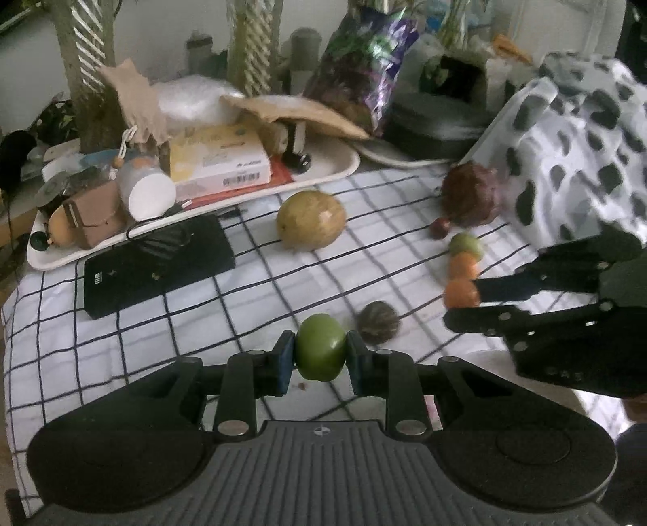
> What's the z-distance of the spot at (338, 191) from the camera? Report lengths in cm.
Estimated at 33.6 cm.
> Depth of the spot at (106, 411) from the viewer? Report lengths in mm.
I'd say 57 mm.
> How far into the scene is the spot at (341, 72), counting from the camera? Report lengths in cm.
It's roughly 35.3 cm from the lens.
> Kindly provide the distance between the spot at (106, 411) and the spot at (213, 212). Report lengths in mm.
257 mm
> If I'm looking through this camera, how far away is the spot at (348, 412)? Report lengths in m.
Estimated at 0.187 m.
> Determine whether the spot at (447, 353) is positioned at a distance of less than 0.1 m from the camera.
no
